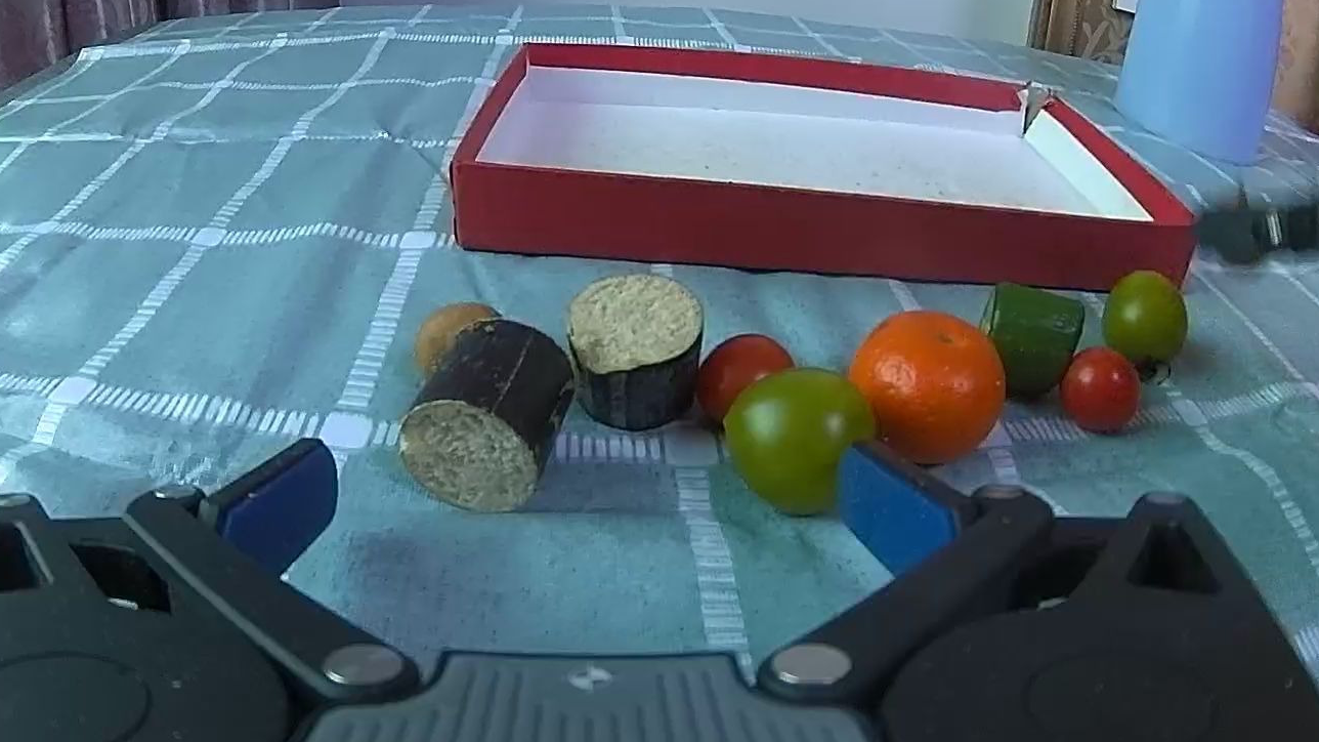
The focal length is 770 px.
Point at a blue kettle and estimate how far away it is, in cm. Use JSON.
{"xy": [1199, 67], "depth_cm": 45.0}
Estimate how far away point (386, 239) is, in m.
0.28
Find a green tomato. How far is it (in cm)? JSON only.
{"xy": [790, 427], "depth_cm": 16.1}
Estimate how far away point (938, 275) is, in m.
0.27
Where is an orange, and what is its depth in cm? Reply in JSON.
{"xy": [926, 372], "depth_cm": 17.7}
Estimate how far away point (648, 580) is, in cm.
14.9
